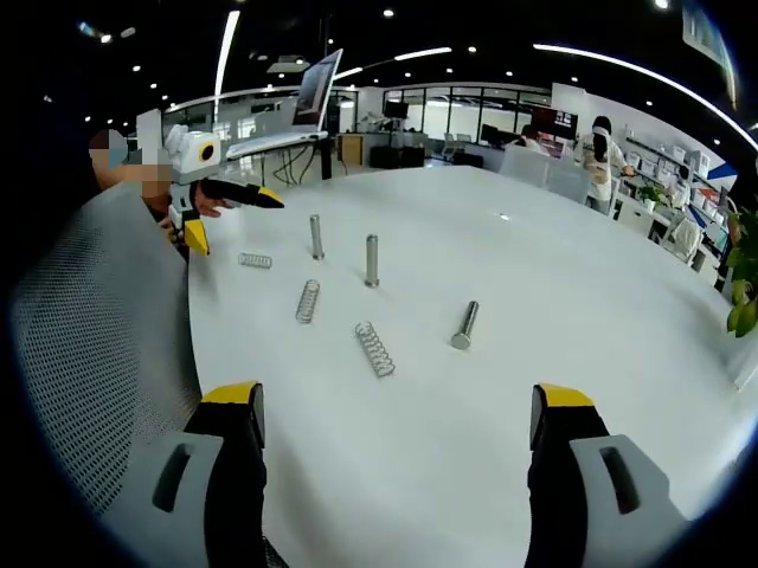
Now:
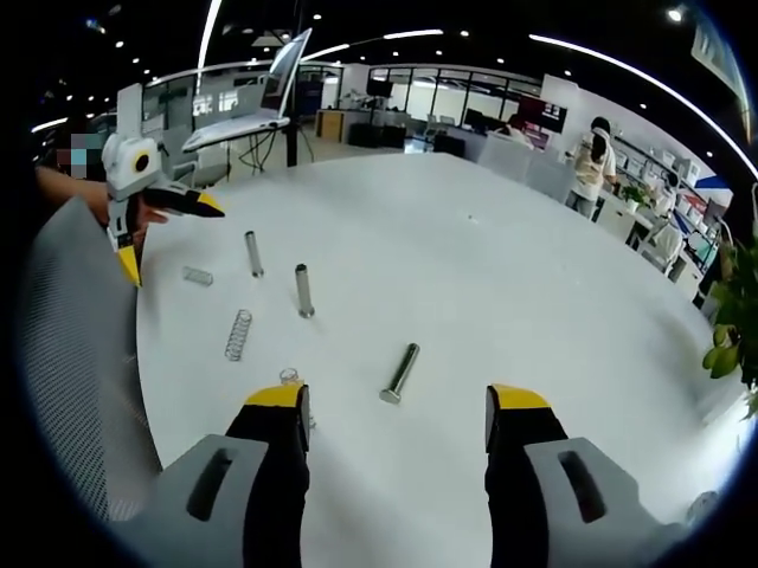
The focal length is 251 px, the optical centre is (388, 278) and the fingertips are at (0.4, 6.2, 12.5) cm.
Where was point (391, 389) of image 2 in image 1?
[462, 333]
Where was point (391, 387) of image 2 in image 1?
[461, 331]
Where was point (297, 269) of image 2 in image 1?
[369, 238]
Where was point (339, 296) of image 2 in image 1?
[398, 270]
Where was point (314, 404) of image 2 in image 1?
[391, 349]
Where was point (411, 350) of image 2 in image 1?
[472, 306]
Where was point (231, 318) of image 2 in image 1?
[298, 290]
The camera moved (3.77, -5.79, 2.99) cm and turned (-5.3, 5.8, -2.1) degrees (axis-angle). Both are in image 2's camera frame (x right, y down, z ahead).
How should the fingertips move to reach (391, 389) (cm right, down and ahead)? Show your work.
Match in image 1: (462, 333)
Lens distortion: small
Without the rotation = (462, 333) rotated by (5.3, -5.8, 2.1) degrees = (433, 310)
Disparity in y = 310 − 389 = -79 px
Pixels from centre = 310 − 278 = 32 px
Depth = (focal length × move down − pixels from centre × move ahead) ÷ disparity = (251 × (-5.79) − 32 × 2.99) ÷ (-79) = (-1453.29 − 95.68) ÷ (-79) = -1548.97 ÷ (-79) = 19.6 cm
Right of the camera ≈ 0.2 cm
Down from the camera ≈ 9.4 cm
Offset = (right, down, depth) − fingertips = (0.2, 9.4, 19.6) − (0.4, 6.2, 12.5) = (-0.2, 3.2, 7.1) cm
Between the fingers? no
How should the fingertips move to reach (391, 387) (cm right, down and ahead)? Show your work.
Match in image 1: (461, 331)
Lens distortion: small
Without the rotation = (461, 331) rotated by (5.3, -5.8, 2.1) degrees = (432, 308)
Disparity in y = 308 − 387 = -79 px
Pixels from centre = 308 − 278 = 30 px
Depth = (focal length × move down − pixels from centre × move ahead) ÷ disparity = (251 × (-5.79) − 30 × 2.99) ÷ (-79) = (-1453.29 − 89.7) ÷ (-79) = -1542.99 ÷ (-79) = 19.5 cm
Right of the camera ≈ 0.2 cm
Down from the camera ≈ 9.1 cm
Offset = (right, down, depth) − fingertips = (0.2, 9.1, 19.5) − (0.4, 6.2, 12.5) = (-0.2, 2.9, 7.0) cm
Between the fingers? no
